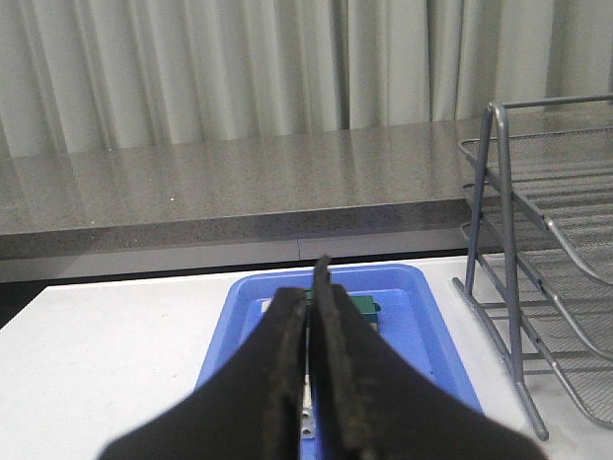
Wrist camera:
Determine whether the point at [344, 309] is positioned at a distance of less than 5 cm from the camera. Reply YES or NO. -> NO
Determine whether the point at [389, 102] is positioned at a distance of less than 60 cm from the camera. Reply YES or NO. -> NO
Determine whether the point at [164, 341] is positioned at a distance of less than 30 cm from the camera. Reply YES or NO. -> NO
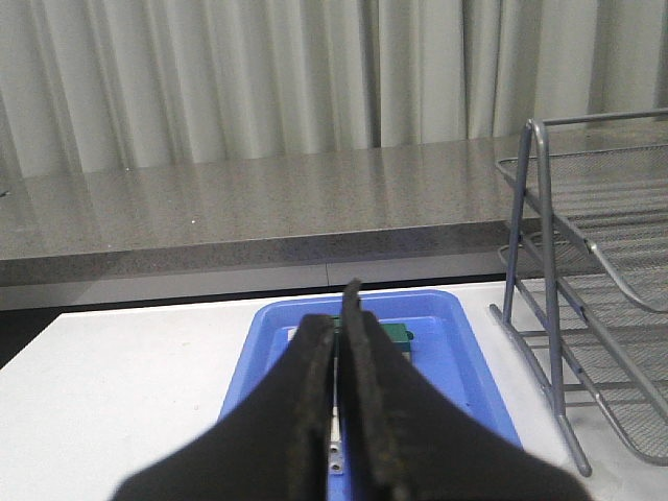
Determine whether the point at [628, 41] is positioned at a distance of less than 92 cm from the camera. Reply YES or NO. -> NO
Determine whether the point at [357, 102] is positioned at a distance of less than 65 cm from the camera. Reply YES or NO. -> NO
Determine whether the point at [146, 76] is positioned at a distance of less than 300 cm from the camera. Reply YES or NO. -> YES
